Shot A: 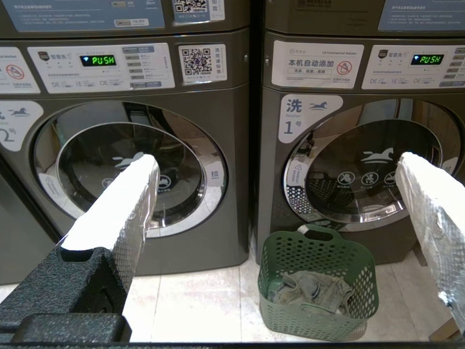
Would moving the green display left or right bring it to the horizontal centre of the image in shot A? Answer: right
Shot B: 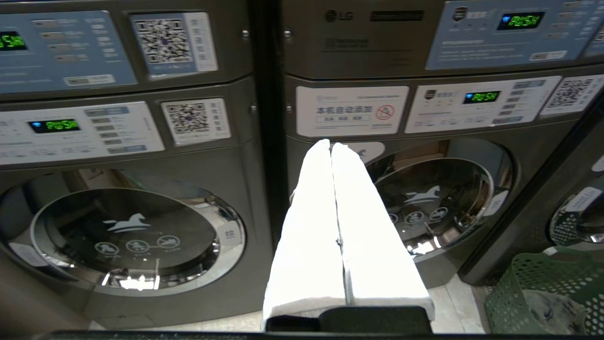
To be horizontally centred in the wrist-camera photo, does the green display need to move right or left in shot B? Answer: right
